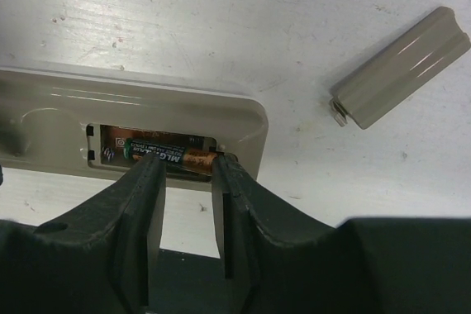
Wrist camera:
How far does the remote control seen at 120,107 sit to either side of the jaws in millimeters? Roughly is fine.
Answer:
Left: 28 mm
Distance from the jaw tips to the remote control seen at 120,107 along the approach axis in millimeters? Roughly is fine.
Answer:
16 mm
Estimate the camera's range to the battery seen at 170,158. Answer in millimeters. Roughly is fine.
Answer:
155 mm
